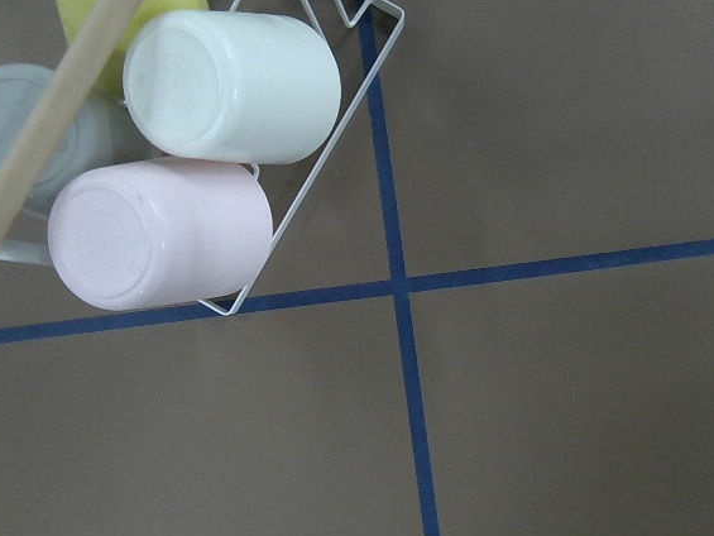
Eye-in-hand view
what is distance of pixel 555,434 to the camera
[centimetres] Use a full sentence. From where the picture was taken, pixel 555,434 is about 37.1 cm away.
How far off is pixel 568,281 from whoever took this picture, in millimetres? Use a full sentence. The distance between the lens and pixel 568,281 is 374 mm.
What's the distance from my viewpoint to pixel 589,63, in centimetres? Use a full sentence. In camera coordinates, pixel 589,63 has a depth of 37.7 cm.
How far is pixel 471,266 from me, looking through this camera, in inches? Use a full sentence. The z-distance from the camera to pixel 471,266 is 14.9 in.
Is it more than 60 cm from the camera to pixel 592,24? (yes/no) No.
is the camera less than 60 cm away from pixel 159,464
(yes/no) Yes.
